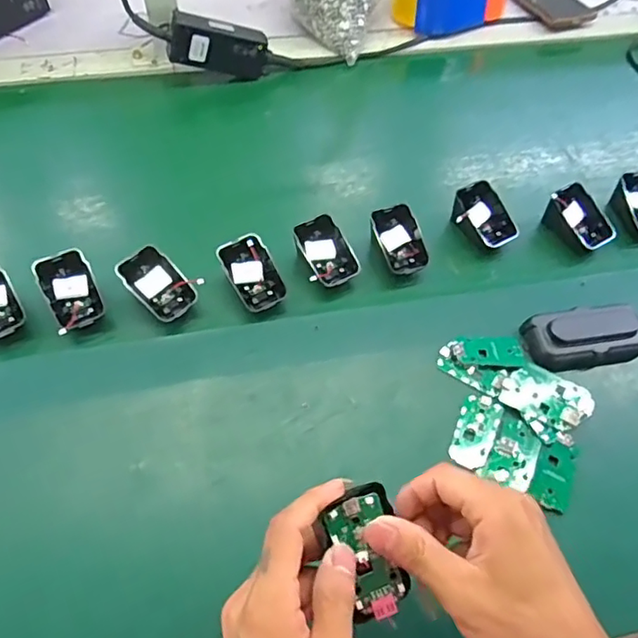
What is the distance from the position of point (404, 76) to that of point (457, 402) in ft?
1.764

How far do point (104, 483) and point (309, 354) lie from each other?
195 millimetres

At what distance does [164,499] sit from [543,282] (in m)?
0.406

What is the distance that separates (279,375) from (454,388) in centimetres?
15.2

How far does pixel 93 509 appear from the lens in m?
0.414

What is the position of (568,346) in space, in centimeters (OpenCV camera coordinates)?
(21.7, 2.4, 48.4)

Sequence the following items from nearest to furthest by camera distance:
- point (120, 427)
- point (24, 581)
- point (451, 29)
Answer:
1. point (24, 581)
2. point (120, 427)
3. point (451, 29)

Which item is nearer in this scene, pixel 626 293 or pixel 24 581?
pixel 24 581

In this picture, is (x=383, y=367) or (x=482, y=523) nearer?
(x=482, y=523)

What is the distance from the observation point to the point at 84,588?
0.389m

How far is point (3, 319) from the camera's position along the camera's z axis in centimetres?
48.8

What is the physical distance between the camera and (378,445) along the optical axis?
0.453 m

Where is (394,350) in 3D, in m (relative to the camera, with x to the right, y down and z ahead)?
(0.067, 0.029, 0.494)

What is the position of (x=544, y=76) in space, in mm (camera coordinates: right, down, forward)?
(311, -335, 772)

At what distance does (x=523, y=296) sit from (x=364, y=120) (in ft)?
1.401

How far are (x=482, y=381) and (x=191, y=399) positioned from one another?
25.0 centimetres

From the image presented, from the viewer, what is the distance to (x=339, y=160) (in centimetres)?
85.7

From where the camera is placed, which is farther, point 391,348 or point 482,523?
point 391,348

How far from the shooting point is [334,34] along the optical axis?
731 millimetres

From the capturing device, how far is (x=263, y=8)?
0.815m

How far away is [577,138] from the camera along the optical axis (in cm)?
68.9

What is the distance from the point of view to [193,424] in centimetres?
45.2

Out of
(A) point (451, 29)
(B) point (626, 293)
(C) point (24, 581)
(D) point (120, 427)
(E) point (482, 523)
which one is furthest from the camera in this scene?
(A) point (451, 29)
